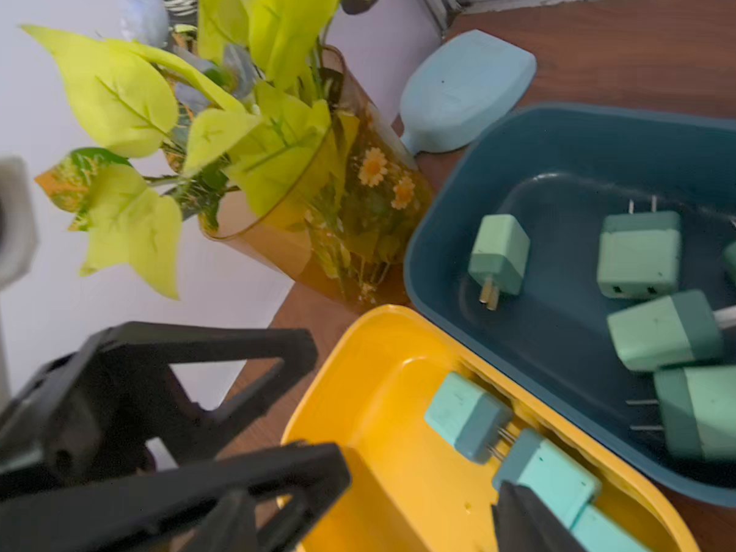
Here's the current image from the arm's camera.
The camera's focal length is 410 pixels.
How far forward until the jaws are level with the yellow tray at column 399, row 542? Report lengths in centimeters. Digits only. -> 12.1
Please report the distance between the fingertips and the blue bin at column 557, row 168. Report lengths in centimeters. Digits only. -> 30.6
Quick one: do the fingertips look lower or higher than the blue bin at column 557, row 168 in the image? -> lower
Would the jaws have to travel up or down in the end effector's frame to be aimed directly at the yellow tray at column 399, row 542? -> down
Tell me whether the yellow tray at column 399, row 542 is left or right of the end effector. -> right
